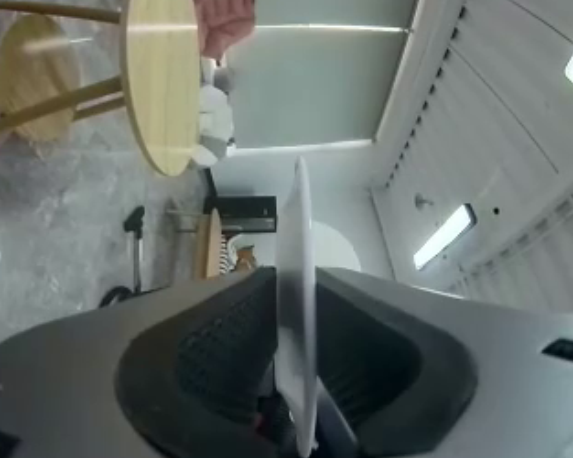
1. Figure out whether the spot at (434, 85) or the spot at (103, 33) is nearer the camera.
The spot at (103, 33)
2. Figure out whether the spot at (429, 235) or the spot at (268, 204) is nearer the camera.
The spot at (429, 235)
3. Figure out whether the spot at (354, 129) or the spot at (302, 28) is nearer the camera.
The spot at (302, 28)
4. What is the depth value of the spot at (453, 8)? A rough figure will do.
Around 179 cm
